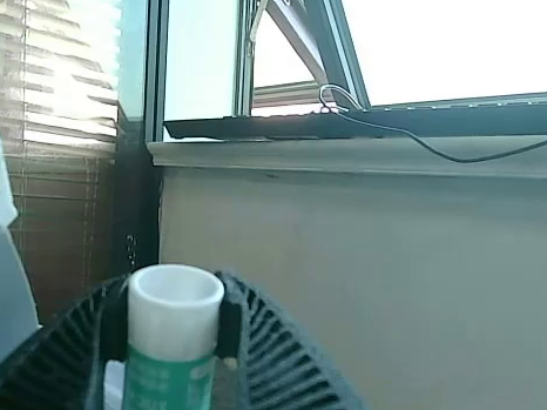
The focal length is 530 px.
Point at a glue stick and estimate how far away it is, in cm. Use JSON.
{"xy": [171, 376], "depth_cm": 11.1}
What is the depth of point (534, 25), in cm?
66.8
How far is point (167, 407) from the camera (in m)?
0.113
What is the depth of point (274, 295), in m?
0.555
